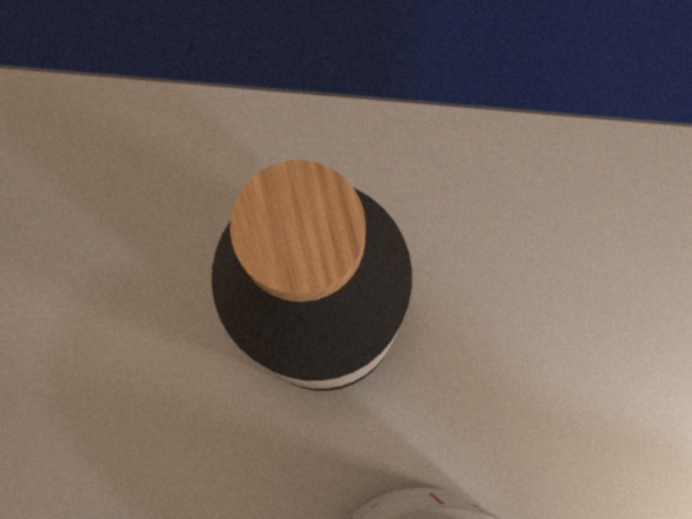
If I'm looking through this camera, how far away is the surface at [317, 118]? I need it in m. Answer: roughly 0.50m
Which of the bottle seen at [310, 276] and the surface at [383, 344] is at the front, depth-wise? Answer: the bottle seen at [310, 276]
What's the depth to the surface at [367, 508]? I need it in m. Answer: roughly 0.45m
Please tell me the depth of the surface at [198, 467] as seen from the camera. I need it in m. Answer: roughly 0.49m
